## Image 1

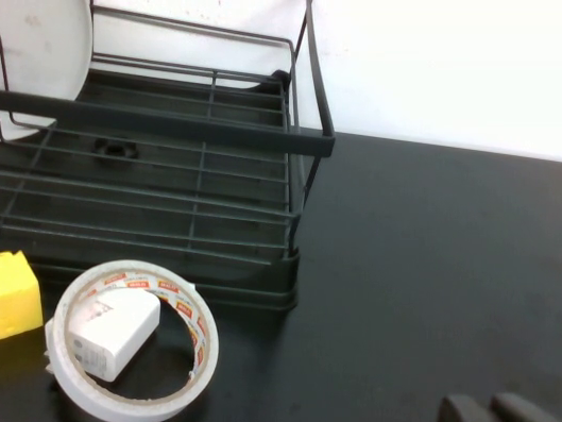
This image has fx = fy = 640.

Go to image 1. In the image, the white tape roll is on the left.
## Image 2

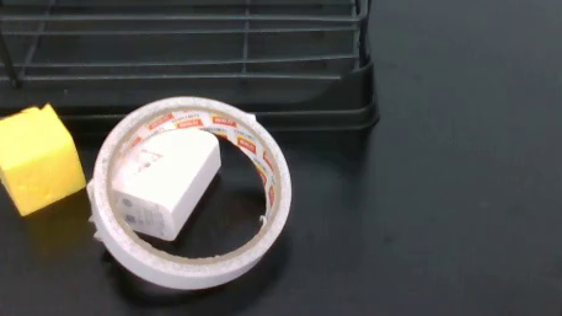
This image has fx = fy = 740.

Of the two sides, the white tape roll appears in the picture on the left.
